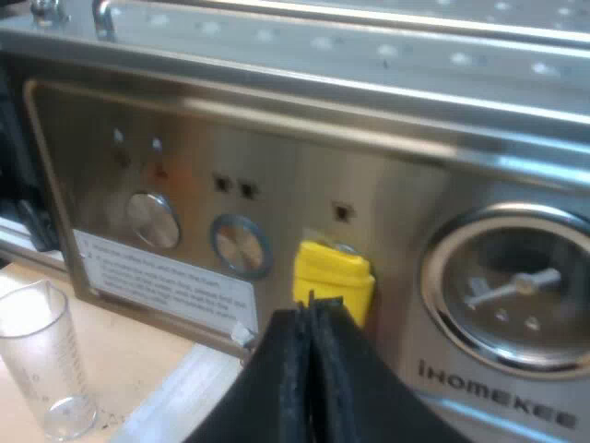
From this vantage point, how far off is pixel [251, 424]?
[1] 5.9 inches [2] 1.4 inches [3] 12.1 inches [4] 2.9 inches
[4]
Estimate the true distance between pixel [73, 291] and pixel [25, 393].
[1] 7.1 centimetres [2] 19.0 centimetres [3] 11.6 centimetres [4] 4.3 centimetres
[2]
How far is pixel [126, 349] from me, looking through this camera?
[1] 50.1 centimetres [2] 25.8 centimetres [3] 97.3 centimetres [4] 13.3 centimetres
[1]
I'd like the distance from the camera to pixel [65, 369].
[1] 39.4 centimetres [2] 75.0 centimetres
[1]
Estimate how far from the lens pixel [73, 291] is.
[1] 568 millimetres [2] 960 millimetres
[1]
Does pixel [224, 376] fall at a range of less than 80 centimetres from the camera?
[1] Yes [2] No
[1]
